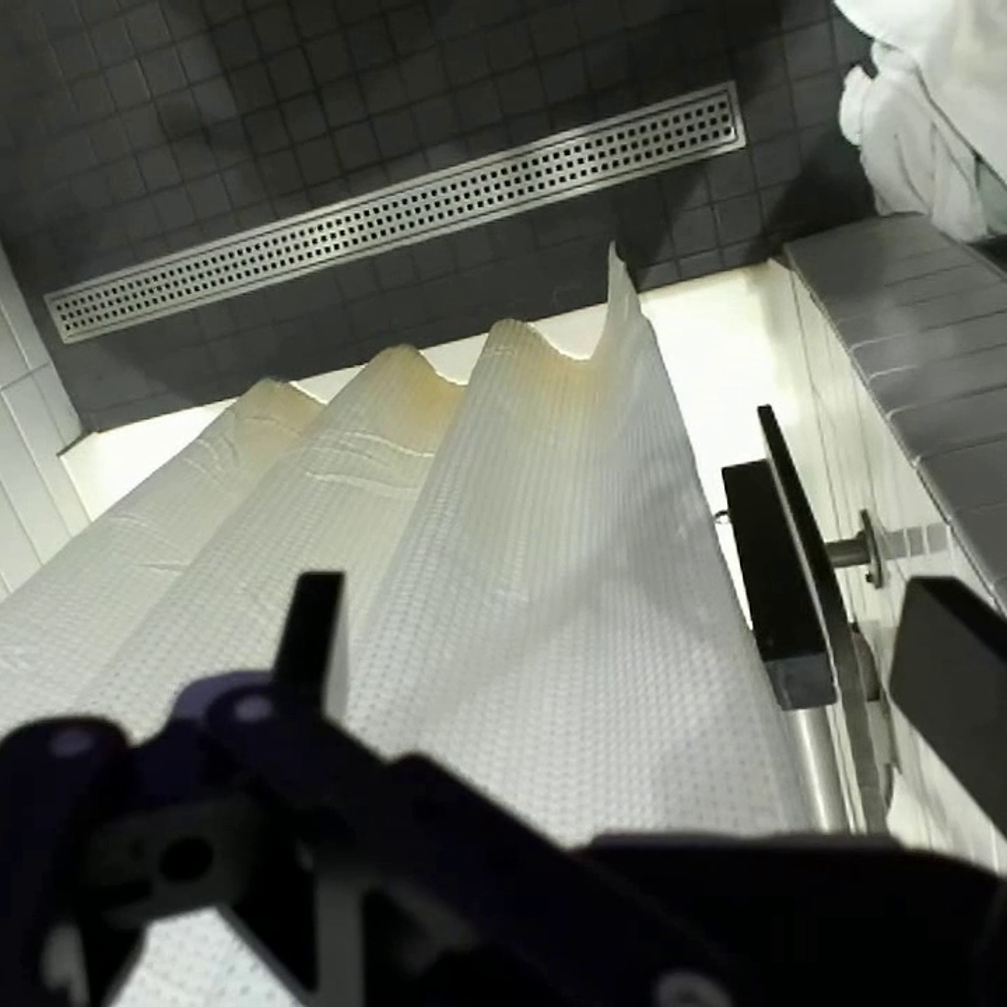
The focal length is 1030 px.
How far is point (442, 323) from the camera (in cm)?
131.9
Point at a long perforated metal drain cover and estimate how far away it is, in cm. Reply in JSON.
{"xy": [681, 130], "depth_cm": 115.7}
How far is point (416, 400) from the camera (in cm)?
114.9
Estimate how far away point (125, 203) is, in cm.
136.0
